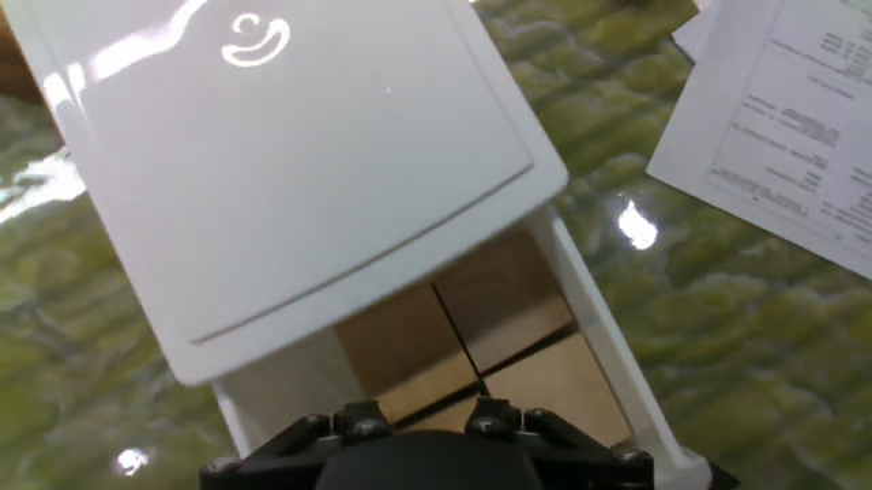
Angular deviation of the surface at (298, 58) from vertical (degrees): 89 degrees
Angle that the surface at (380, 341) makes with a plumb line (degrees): 85 degrees
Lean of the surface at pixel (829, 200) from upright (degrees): 90 degrees
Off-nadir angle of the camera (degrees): 9 degrees
